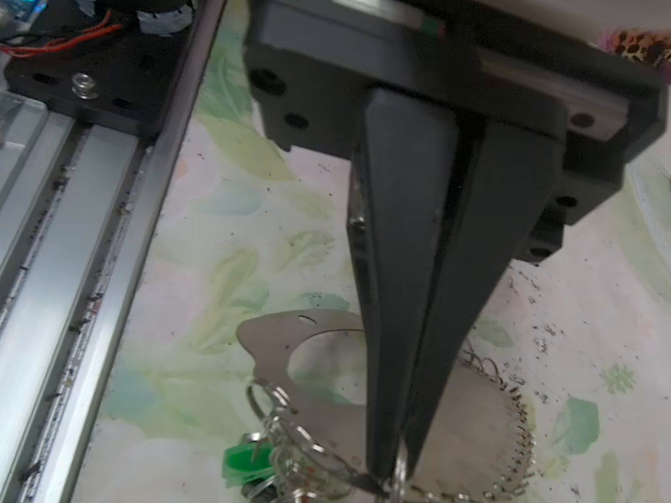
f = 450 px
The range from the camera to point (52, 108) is 29 centimetres.
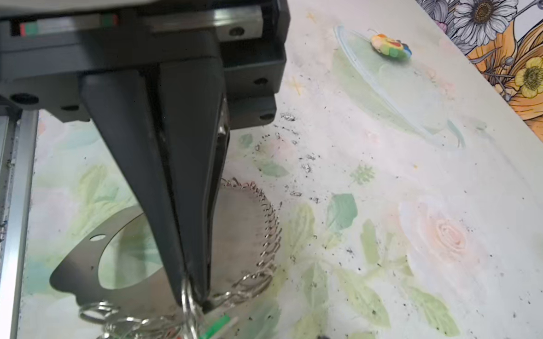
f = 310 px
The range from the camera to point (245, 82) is 14 centimetres.
